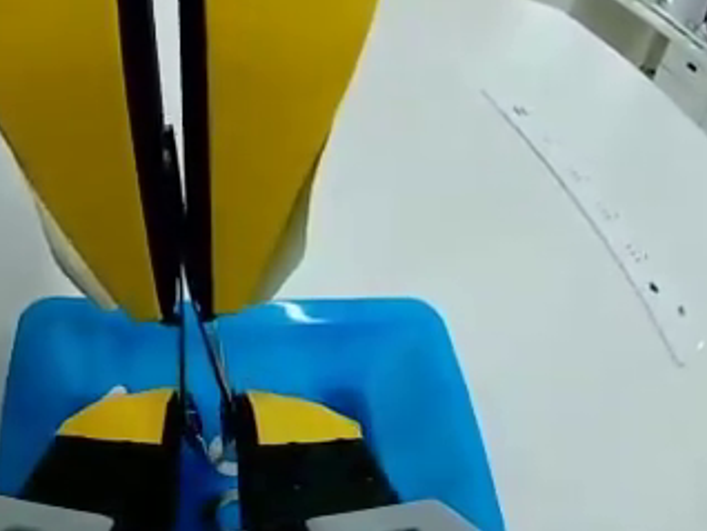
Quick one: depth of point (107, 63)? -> 1.5 in.
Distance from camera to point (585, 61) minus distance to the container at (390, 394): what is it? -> 18.9 in.
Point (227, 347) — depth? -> 5.2 in.
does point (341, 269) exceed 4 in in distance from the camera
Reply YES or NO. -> YES.
